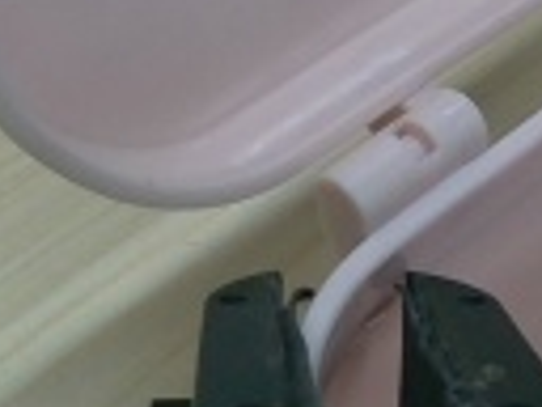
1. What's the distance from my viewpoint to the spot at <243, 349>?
8.8 centimetres.
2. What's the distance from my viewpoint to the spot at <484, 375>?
8.1 centimetres.
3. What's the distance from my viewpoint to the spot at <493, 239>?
13.0 centimetres.
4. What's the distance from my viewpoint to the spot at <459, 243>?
11.9 centimetres.
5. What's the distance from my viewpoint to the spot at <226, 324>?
9.3 centimetres.
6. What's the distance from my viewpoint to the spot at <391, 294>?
10.9 centimetres.
